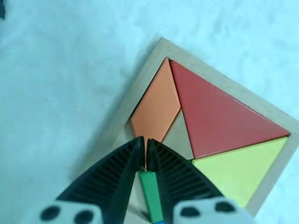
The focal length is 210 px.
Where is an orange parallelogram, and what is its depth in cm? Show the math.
Pixel: (156, 105)
Edges: (144, 93), (177, 113)
Size in pixels = √((177 − 144)² + (113 − 93)²) = 39 px
Actual size ≈ 2.5 cm
Distance = focal length × actual size ÷ size in pixels = 210 × 2.5 ÷ 39 = 13.5 cm
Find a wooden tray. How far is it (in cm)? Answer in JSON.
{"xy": [229, 89], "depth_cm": 14.0}
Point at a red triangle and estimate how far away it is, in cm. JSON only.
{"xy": [219, 117], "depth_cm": 14.0}
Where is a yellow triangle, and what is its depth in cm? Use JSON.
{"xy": [238, 170], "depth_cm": 14.2}
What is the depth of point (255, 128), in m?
0.142
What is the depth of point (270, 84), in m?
0.149
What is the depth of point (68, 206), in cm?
7.3
